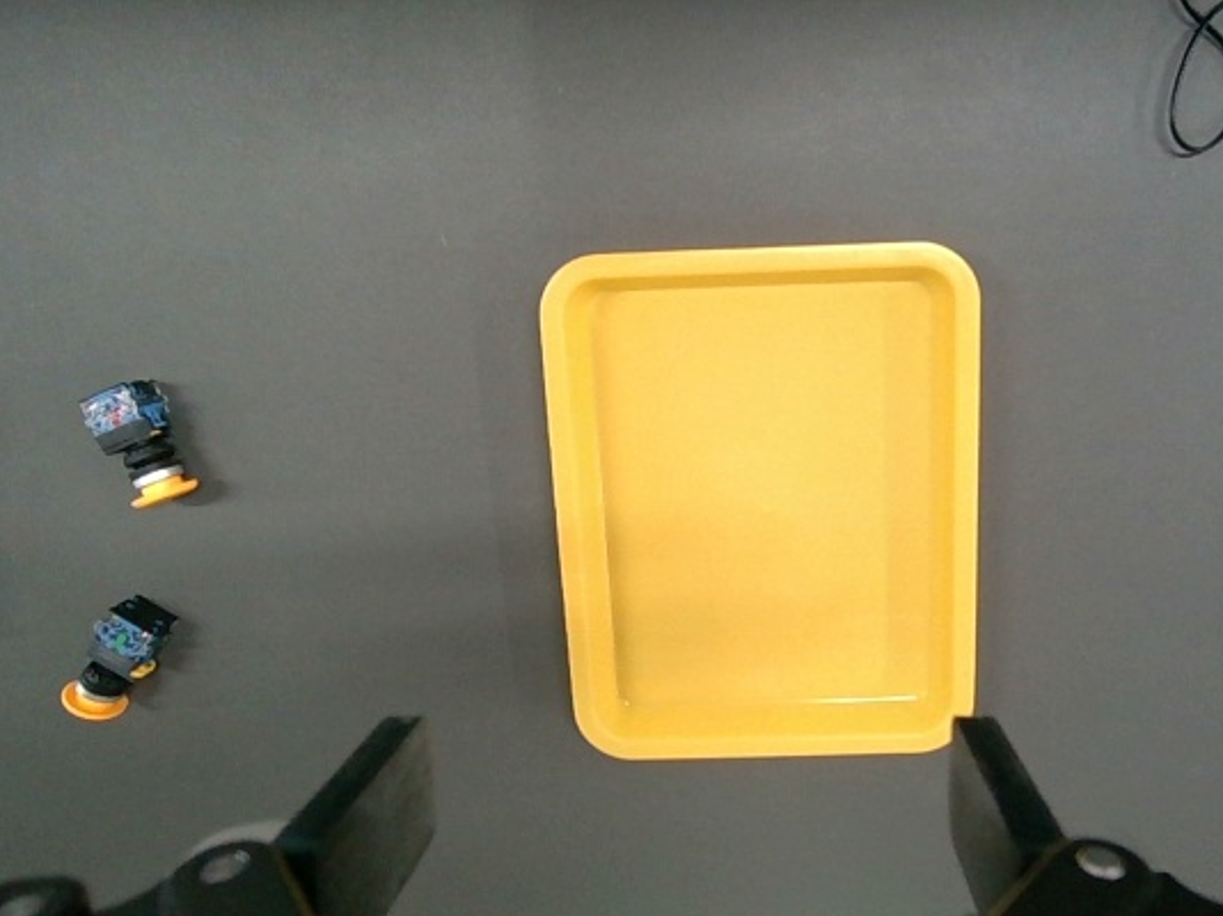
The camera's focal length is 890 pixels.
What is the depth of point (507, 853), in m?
0.645
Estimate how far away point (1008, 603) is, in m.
0.593
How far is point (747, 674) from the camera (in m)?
0.608
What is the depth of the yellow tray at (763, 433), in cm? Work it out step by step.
Actual size ≈ 33.1 cm
Opposite edges: (758, 250), (775, 754)
Size in the image = √((775 − 758)² + (754 − 250)²) = 504 px
Distance from the camera = focal length × actual size / size in the image = 890 × 33.1 / 504 = 58.5 cm
